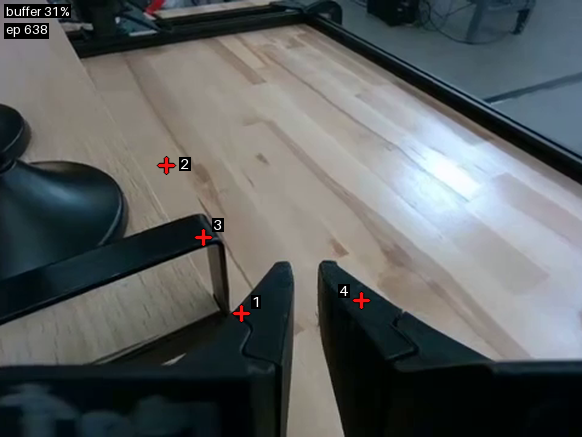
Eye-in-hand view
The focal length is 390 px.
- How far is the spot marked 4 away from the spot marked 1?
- About 2.5 cm.
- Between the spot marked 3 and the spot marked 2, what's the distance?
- About 34.0 cm.
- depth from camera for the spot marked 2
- About 40.8 cm.
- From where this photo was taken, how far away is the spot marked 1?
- About 7.4 cm.
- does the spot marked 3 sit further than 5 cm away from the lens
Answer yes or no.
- Yes.
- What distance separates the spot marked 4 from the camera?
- About 8.1 cm.
